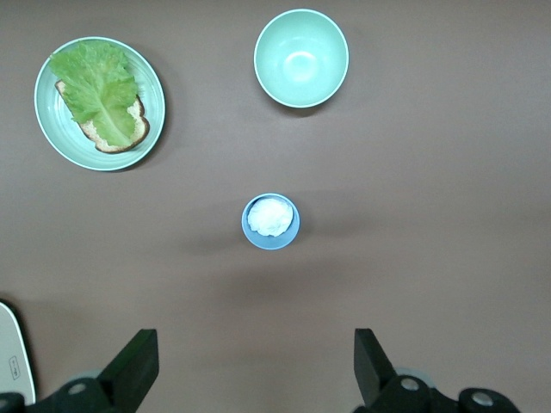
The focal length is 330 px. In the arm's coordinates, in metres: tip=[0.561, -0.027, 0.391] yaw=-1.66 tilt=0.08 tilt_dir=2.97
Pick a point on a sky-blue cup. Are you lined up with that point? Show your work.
Sky-blue cup: pixel (267, 243)
Going straight down, the gripper lands at: (273, 209)
Gap right in the picture ≈ -0.010 m
Gap up in the picture ≈ -0.051 m
Picture right, in the arm's axes = (cos(yaw), sin(yaw)) = (cos(-1.66), sin(-1.66)) = (-0.089, -0.996)
Picture up, in the arm's axes = (-sin(yaw), cos(yaw)) = (0.996, -0.089)
Move = gap right * picture right + gap up * picture up = -0.010 * (-0.089, -0.996) + (-0.051) * (0.996, -0.089) = (-0.050, 0.014) m
Target = tip + move = (0.561, -0.027) + (-0.050, 0.014) = (0.511, -0.013) m
Length of the move = sqrt((-0.050)^2 + 0.014^2) = 0.052 m
Lined up (within 0.02 m)? 0.052 >= 0.02, so no
